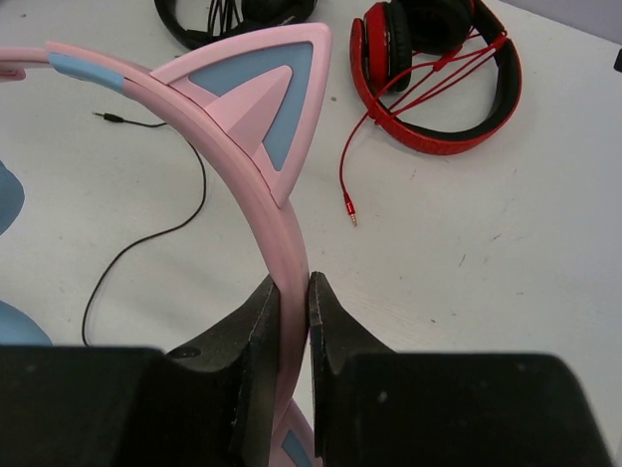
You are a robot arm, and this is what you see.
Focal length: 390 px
<question>How far from the camera would you say the headband at (264, 154) is? Answer in a sentence.</question>
<answer>Its depth is about 114 mm.</answer>
<question>Determine whether the point at (72, 286) is positioned at a distance of less than 950 mm from the camera. Yes or no?</question>
<answer>yes</answer>
